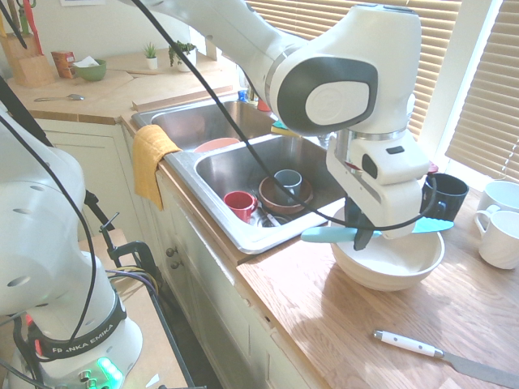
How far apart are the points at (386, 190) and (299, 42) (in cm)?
19.5
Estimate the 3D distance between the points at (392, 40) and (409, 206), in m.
0.184
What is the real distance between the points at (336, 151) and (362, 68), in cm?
20.0
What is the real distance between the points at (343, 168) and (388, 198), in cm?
12.7
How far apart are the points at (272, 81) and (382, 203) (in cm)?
20.0
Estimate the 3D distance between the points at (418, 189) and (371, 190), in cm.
6.1
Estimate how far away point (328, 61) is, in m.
0.311
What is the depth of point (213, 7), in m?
0.352
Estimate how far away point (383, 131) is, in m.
0.379
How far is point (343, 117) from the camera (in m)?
0.336
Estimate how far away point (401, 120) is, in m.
0.377
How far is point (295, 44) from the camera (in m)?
0.349
